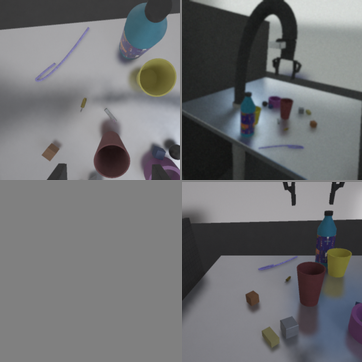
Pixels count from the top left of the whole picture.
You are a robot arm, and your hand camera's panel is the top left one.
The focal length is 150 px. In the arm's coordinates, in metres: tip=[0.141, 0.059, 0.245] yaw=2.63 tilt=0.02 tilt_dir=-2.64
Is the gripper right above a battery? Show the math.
Battery: at (110, 115)
Where the gripper would land: (108, 115)
Offset right in the picture: about 0.005 m
Offset up in the picture: about 0.003 m
Picture right, in the arm's axes = (cos(yaw), sin(yaw)) = (cos(2.63), sin(2.63)) = (-0.872, 0.490)
Picture up, in the arm's axes = (-sin(yaw), cos(yaw)) = (-0.490, -0.872)
Move = offset right * picture right + offset up * picture up = 0.005 * (-0.872, 0.490) + 0.003 * (-0.490, -0.872) = (-0.006, 0.000) m
New position = tip + move = (0.141, 0.059) + (-0.006, 0.000) = (0.135, 0.059) m
Distance to move = sqrt((-0.006)^2 + 0.000^2) = 0.006 m
Lined up (within 0.02 m)? 0.006 < 0.02, so yes
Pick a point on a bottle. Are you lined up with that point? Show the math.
Bottle: at (144, 27)
Where the gripper would land: (108, 115)
Offset right in the picture: about 0.050 m
Offset up in the picture: about 0.168 m
Picture right, in the arm's axes = (cos(yaw), sin(yaw)) = (cos(2.63), sin(2.63)) = (-0.872, 0.490)
Picture up, in the arm's axes = (-sin(yaw), cos(yaw)) = (-0.490, -0.872)
Move = offset right * picture right + offset up * picture up = 0.050 * (-0.872, 0.490) + 0.168 * (-0.490, -0.872) = (-0.126, -0.122) m
New position = tip + move = (0.141, 0.059) + (-0.126, -0.122) = (0.015, -0.063) m
Distance to move = sqrt((-0.126)^2 + (-0.122)^2) = 0.175 m
Lined up (within 0.02 m)? 0.175 >= 0.02, so no
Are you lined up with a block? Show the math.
Block: at (158, 153)
Where the gripper would land: (108, 115)
Offset right in the picture: about 0.132 m
Offset up in the picture: about -0.094 m
Picture right, in the arm's axes = (cos(yaw), sin(yaw)) = (cos(2.63), sin(2.63)) = (-0.872, 0.490)
Picture up, in the arm's axes = (-sin(yaw), cos(yaw)) = (-0.490, -0.872)
Move = offset right * picture right + offset up * picture up = 0.132 * (-0.872, 0.490) + (-0.094) * (-0.490, -0.872) = (-0.069, 0.147) m
New position = tip + move = (0.141, 0.059) + (-0.069, 0.147) = (0.072, 0.206) m
Distance to move = sqrt((-0.069)^2 + 0.147^2) = 0.162 m
Lined up (within 0.02 m)? 0.162 >= 0.02, so no
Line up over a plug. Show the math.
Plug: at (83, 104)
Where the gripper would land: (108, 115)
Offset right in the picture: about -0.067 m
Offset up in the picture: about 0.034 m
Picture right, in the arm's axes = (cos(yaw), sin(yaw)) = (cos(2.63), sin(2.63)) = (-0.872, 0.490)
Picture up, in the arm's axes = (-sin(yaw), cos(yaw)) = (-0.490, -0.872)
Move = offset right * picture right + offset up * picture up = -0.067 * (-0.872, 0.490) + 0.034 * (-0.490, -0.872) = (0.042, -0.062) m
New position = tip + move = (0.141, 0.059) + (0.042, -0.062) = (0.183, -0.003) m
Distance to move = sqrt(0.042^2 + (-0.062)^2) = 0.075 m
Already lined up (within 0.02 m)? 0.075 >= 0.02, so no
